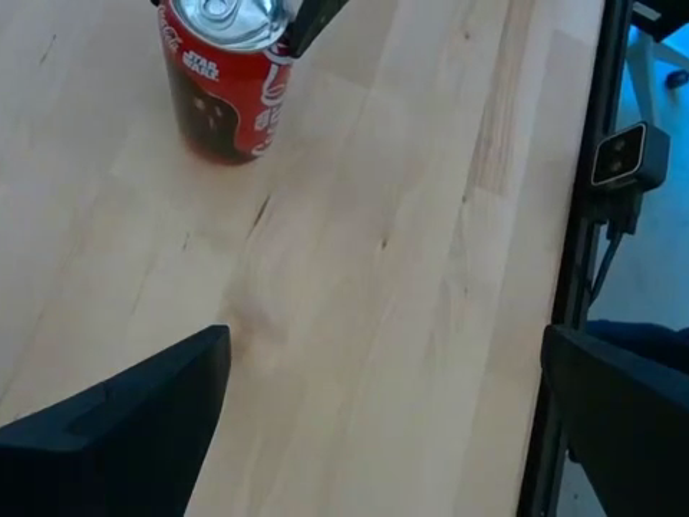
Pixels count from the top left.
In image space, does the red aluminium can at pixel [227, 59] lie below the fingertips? No.
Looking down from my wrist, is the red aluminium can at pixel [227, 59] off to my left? Yes.
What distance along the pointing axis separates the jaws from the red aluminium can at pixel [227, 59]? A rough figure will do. Around 5 in.
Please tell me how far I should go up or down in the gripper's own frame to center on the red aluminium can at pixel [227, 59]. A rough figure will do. Up 3 in.
